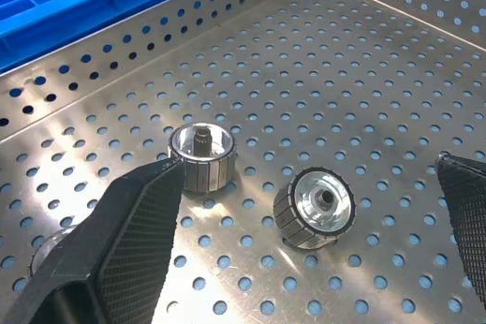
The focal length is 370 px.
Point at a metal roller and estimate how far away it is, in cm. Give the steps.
Pixel: (315, 205)
Opposite edges: (281, 235), (346, 183)
Size in pixels = √((346 - 281)² + (235 - 183)²) = 83 px
True size ≈ 4.5 cm
Distance from the camera = focal length · true size / size in pixels = 370 · 4.5 / 83 = 20.1 cm
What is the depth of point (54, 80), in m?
0.255
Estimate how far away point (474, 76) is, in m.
0.308
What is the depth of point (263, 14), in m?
0.361
